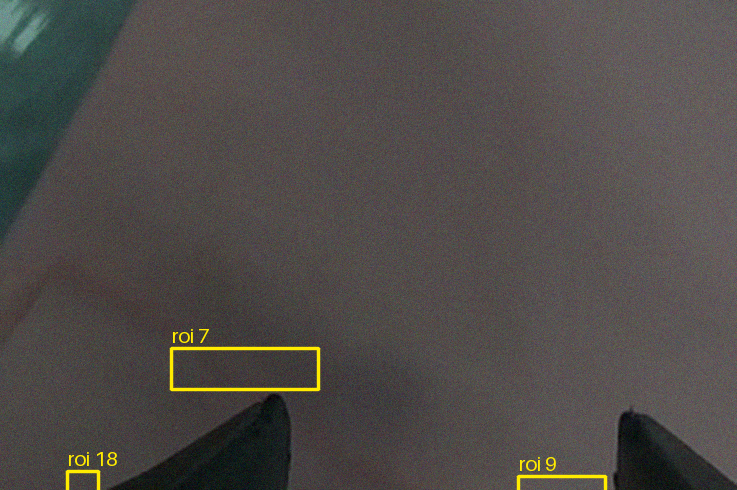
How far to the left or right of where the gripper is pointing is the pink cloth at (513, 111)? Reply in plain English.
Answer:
About 1.2 cm to the right.
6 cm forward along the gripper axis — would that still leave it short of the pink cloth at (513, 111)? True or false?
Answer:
true
